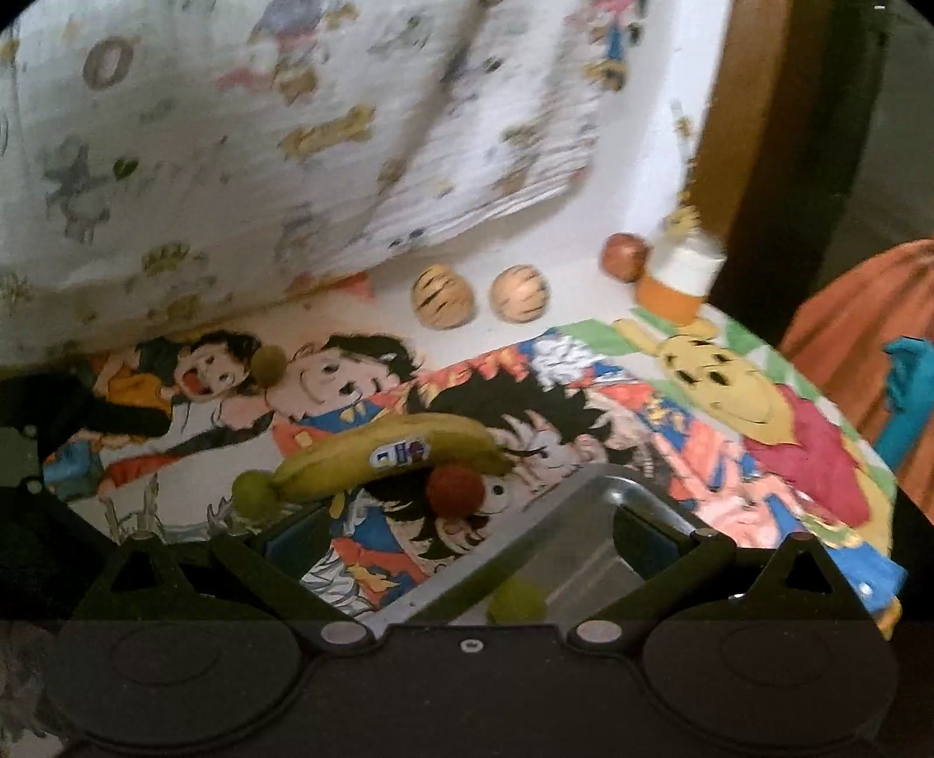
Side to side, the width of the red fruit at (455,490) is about 0.031 m.
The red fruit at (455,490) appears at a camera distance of 0.224 m.
